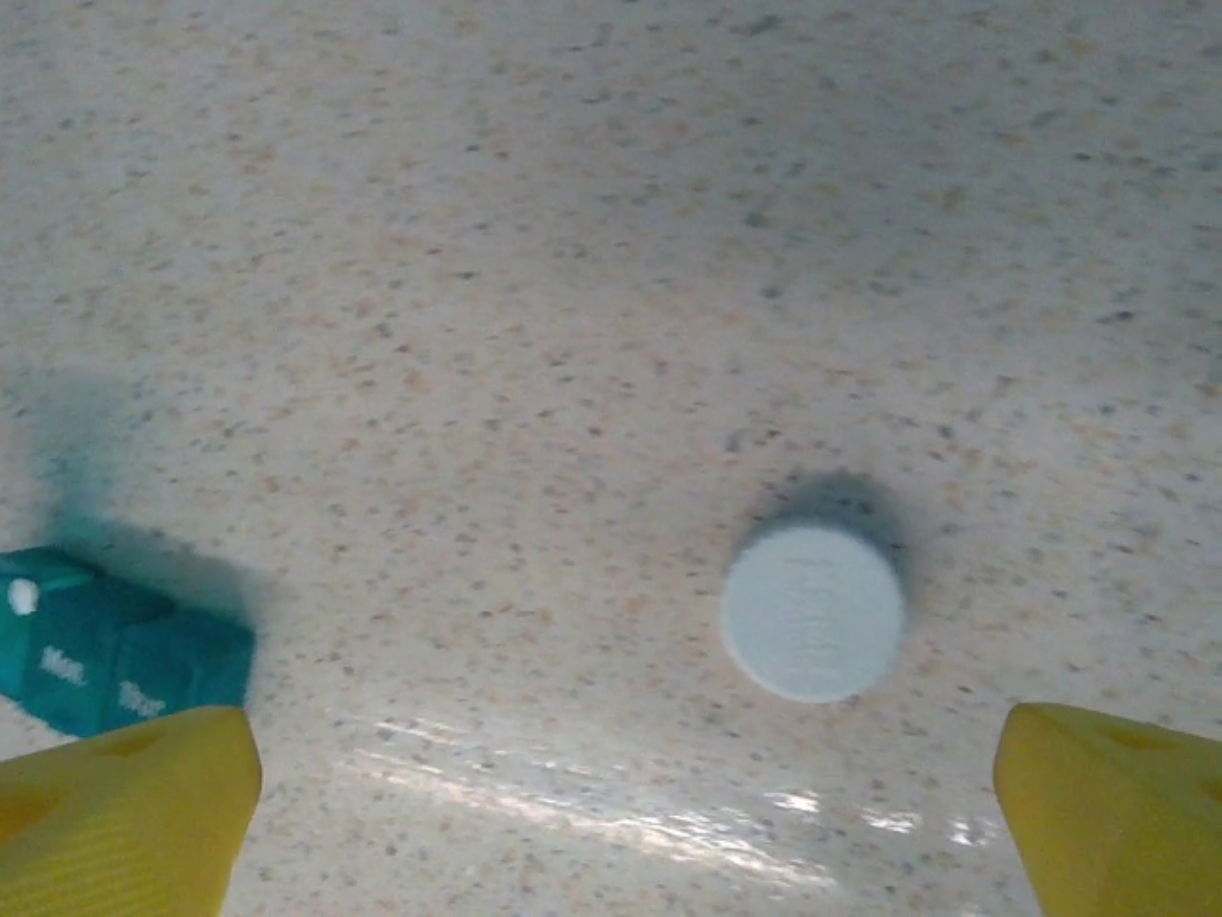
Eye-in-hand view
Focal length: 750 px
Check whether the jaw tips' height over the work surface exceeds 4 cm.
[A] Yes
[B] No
A
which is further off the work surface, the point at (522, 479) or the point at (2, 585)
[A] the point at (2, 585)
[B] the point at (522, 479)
A
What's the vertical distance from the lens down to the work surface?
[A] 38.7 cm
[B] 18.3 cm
B
